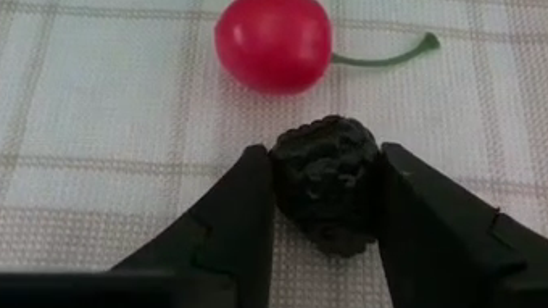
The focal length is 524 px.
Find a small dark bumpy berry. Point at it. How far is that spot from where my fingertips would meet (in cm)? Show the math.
Where the fingertips would meet: pixel (312, 174), depth ≈ 11.0 cm
Small dark bumpy berry: pixel (326, 180), depth ≈ 9.8 cm
Ahead = object depth - fingertip depth = 9.8 - 11.0 = -1.2 cm
Right of the fingertips ≈ 0.1 cm
Down from the fingertips ≈ -0.1 cm
Straight-line distance = sqrt(ahead^2 + right^2 + down^2) = sqrt((-1.2)^2 + 0.1^2 + (-0.1)^2) = 1.2 cm
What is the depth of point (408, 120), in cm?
12.2
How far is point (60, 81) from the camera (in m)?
0.12
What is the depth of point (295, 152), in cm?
10.1
